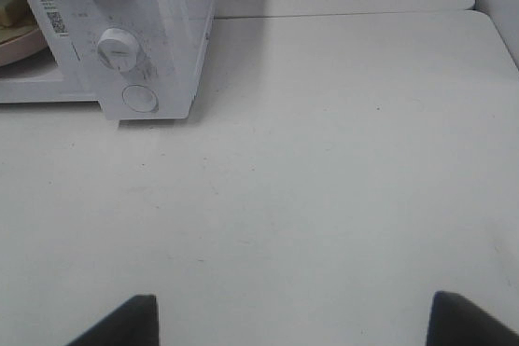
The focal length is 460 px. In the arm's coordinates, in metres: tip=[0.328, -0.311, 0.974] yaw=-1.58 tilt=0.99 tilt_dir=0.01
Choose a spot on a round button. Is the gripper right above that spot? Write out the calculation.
Round button: pixel (140, 98)
Where the gripper would land: below the picture
Offset right in the picture ≈ -0.162 m
Offset up in the picture ≈ 0.342 m
Picture right, in the arm's axes = (cos(yaw), sin(yaw)) = (cos(-1.58), sin(-1.58)) = (-0.009, -1.000)
Picture up, in the arm's axes = (-sin(yaw), cos(yaw)) = (1.000, -0.009)
Move = offset right · picture right + offset up · picture up = -0.162 · (-0.009, -1.000) + 0.342 · (1.000, -0.009) = (0.343, 0.159) m
New position = tip + move = (0.328, -0.311) + (0.343, 0.159) = (0.671, -0.152) m
Length of the move = √(0.343² + 0.159²) = 0.378 m
Lined up (within 0.02 m)? 0.378 ≥ 0.02, so no
